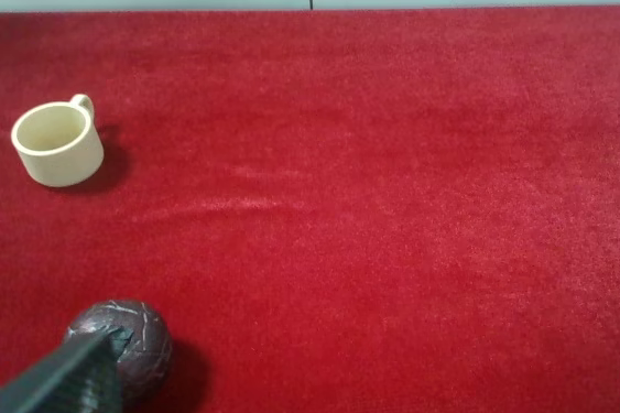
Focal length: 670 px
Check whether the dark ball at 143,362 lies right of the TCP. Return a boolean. False
